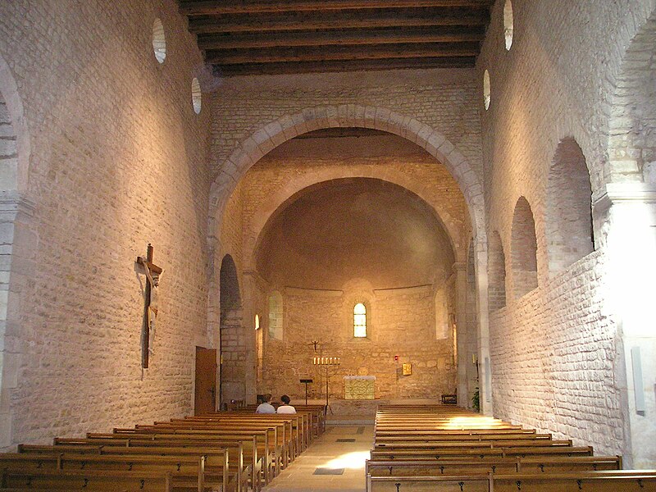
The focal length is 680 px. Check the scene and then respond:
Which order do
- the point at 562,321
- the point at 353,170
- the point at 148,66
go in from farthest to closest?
the point at 353,170
the point at 148,66
the point at 562,321

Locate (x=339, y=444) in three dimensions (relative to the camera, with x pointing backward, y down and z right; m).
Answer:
(-14.55, 4.25, 0.24)

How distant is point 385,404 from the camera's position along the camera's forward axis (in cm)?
2183

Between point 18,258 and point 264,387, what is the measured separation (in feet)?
53.2

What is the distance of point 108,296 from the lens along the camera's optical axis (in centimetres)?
1002

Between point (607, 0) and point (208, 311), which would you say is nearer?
point (607, 0)

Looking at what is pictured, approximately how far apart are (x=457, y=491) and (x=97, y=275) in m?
6.27

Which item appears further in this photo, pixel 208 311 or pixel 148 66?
pixel 208 311

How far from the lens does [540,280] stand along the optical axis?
33.9 ft

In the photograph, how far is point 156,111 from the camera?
1222 centimetres

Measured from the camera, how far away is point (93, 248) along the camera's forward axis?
31.4 ft

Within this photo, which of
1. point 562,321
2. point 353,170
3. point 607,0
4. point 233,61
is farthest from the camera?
point 353,170

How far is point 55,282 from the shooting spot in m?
8.45

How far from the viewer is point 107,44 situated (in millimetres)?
10086

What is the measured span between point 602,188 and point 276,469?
6078mm

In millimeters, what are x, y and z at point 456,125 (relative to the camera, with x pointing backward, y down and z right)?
(-15508, -2767, 2936)

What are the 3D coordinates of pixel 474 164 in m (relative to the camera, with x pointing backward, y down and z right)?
(-15.22, -1.83, 3.29)

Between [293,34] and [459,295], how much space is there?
345 inches

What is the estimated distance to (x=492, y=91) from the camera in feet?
45.2

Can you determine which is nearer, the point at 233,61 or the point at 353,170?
the point at 233,61

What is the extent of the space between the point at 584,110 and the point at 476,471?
459 cm

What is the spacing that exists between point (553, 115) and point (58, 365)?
7275 mm

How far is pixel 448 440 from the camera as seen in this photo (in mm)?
8148
